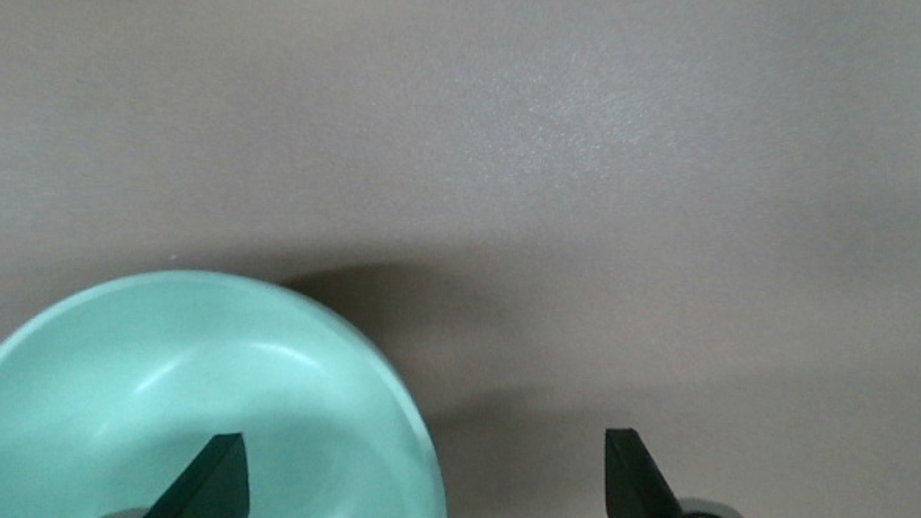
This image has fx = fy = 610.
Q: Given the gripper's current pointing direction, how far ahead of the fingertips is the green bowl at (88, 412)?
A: 29 millimetres
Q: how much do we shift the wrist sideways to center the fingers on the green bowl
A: 110 millimetres to the left
